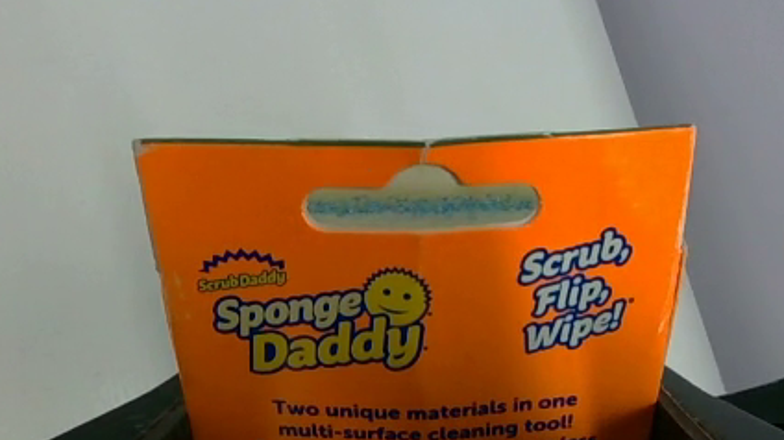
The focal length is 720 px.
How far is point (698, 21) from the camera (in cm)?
66.8
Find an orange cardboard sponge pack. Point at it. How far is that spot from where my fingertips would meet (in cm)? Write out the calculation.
Where the fingertips would meet: at (426, 355), depth ≈ 14.9 cm
Orange cardboard sponge pack: at (422, 330), depth ≈ 9.0 cm
Ahead = object depth - fingertip depth = 9.0 - 14.9 = -5.9 cm
Right of the fingertips ≈ -0.1 cm
Down from the fingertips ≈ -1.1 cm
Distance = √(ahead² + right² + down²) = √((-5.9)² + (-0.1)² + (-1.1)²) = 6.0 cm
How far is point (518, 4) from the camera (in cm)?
60.7
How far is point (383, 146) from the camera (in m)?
0.082
